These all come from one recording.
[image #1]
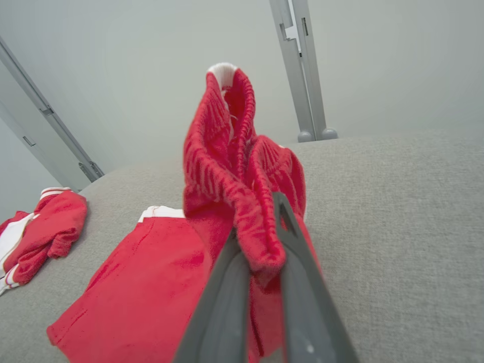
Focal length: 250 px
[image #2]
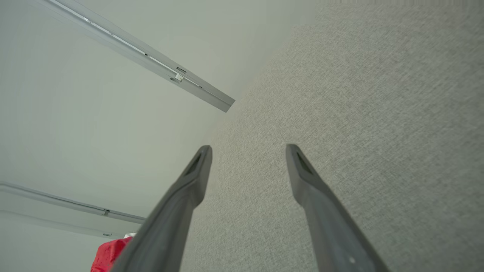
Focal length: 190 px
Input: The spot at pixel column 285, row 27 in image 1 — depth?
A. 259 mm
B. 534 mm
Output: B.
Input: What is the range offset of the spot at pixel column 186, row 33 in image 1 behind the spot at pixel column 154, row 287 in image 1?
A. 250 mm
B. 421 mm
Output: B.
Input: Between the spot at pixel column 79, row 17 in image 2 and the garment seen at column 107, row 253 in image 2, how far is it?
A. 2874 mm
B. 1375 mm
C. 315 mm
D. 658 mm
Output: D.
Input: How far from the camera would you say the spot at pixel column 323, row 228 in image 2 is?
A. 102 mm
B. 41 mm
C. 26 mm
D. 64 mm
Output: D.
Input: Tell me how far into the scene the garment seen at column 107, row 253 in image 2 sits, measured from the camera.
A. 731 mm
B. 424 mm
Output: B.
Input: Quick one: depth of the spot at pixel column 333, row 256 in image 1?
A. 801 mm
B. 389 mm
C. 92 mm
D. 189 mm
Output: D.
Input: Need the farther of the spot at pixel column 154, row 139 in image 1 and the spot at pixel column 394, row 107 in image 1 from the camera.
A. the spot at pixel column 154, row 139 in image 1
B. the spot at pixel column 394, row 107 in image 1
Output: A.
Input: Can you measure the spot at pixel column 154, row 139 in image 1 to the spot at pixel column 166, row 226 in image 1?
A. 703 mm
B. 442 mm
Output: A.
